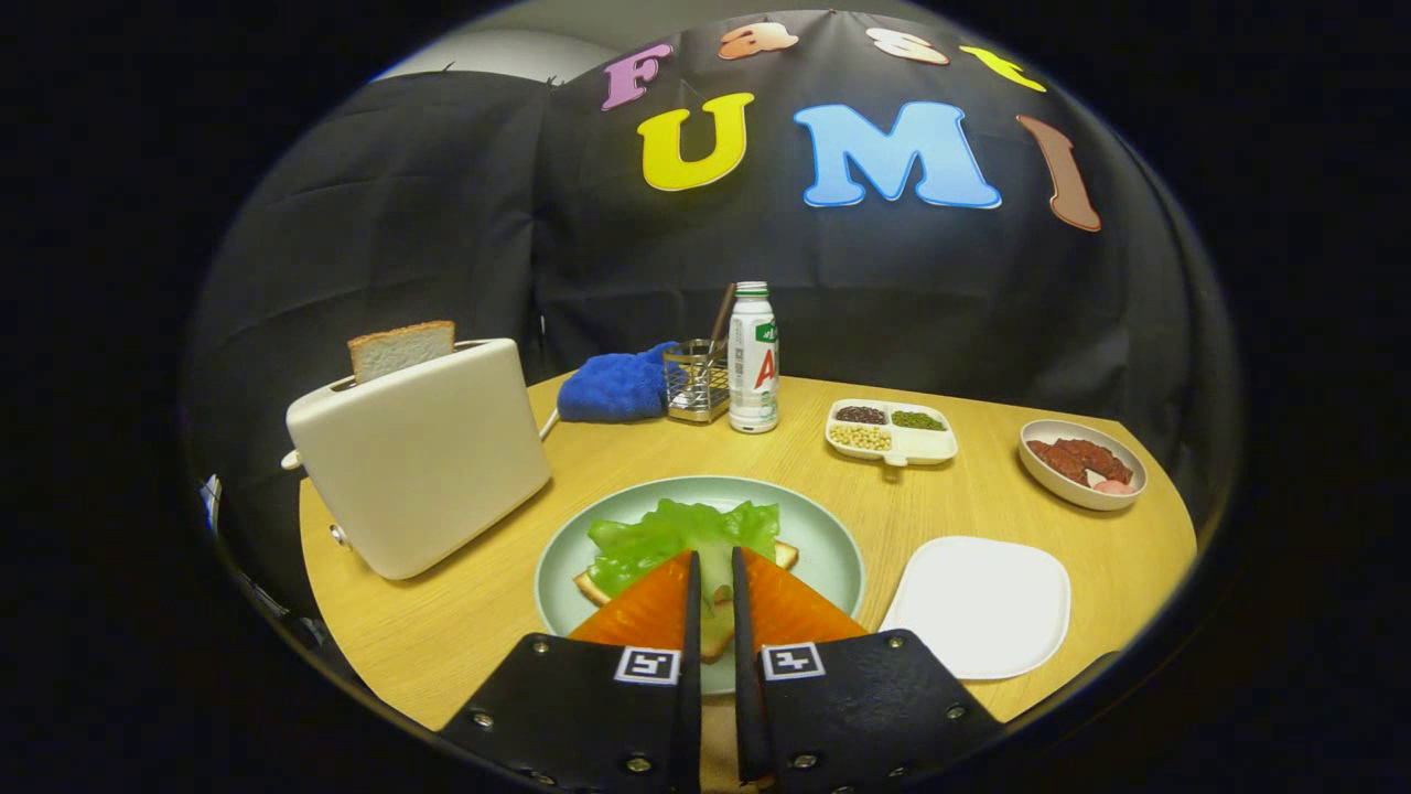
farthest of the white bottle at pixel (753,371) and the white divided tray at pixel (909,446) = white bottle
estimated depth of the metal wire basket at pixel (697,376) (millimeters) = 484
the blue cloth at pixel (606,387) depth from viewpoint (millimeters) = 490
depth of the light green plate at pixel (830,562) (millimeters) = 212
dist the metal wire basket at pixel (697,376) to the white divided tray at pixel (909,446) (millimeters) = 289
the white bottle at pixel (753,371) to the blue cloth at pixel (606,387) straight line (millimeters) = 208
